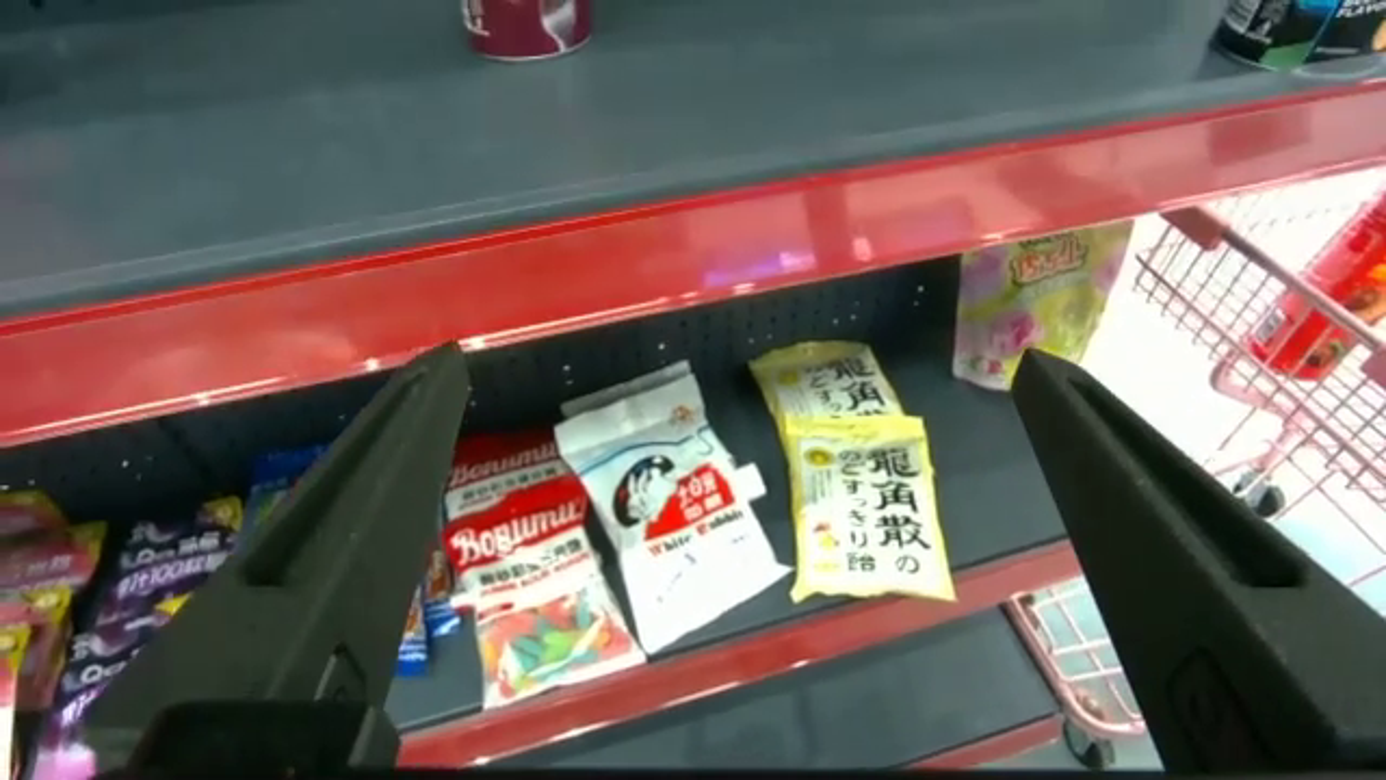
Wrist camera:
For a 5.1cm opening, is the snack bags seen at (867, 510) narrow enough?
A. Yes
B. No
B

